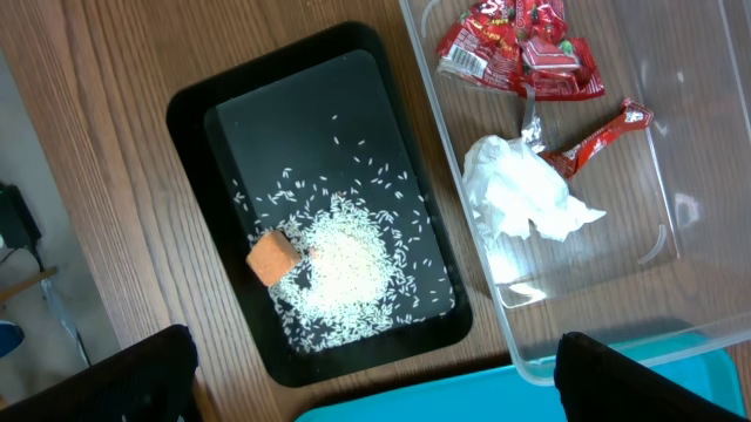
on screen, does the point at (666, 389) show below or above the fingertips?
below
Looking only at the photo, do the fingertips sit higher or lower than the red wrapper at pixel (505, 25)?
lower
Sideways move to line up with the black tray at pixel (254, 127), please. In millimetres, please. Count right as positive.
-109
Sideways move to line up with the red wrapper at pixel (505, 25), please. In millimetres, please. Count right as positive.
99
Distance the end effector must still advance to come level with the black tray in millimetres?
266
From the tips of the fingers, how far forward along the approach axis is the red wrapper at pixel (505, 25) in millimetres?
257
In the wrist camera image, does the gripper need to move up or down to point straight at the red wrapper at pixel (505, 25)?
up
